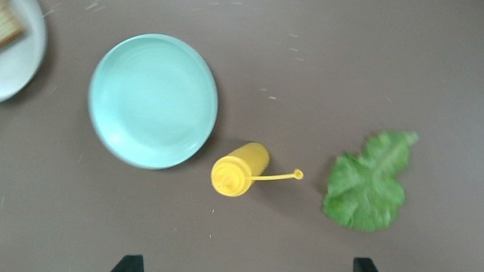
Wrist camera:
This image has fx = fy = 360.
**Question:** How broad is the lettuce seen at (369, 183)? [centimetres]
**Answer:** 9.6 cm

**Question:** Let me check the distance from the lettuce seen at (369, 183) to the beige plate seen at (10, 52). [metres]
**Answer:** 0.607 m

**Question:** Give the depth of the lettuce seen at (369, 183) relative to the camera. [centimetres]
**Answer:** 50.3 cm

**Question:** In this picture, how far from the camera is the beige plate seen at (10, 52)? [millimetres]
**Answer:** 579 mm

